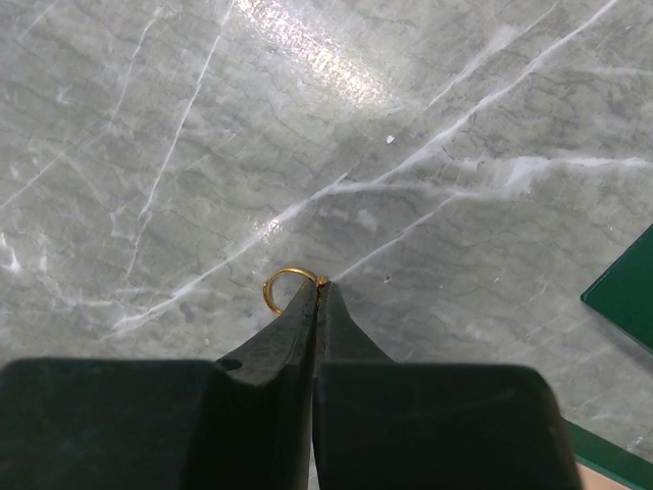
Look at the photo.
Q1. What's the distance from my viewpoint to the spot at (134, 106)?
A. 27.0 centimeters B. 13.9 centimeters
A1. B

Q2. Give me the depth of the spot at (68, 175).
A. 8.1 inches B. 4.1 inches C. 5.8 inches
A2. C

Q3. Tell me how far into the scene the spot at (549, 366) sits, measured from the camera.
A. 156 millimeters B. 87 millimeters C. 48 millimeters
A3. A

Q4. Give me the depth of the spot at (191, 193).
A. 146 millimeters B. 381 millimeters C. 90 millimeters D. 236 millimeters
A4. A

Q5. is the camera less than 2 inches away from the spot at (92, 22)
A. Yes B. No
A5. B

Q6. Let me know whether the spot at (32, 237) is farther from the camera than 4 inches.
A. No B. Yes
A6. B

